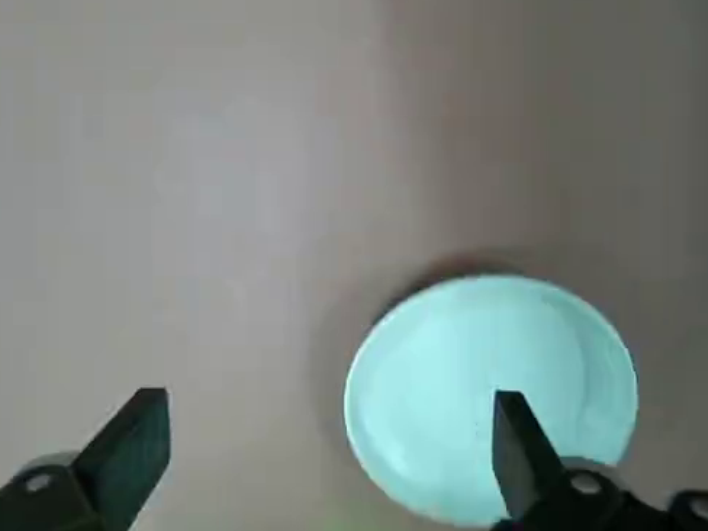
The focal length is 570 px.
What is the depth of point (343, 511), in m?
0.43
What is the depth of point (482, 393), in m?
0.39
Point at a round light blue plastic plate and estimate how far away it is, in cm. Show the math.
Pixel: (469, 338)
Edge pixels: (357, 455), (614, 330)
Apparent size = √((614 − 357)² + (455 − 330)²) = 286 px
True size ≈ 19.1 cm
Depth = focal length × true size ÷ apparent size = 570 × 19.1 ÷ 286 = 38.1 cm
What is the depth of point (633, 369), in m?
0.36
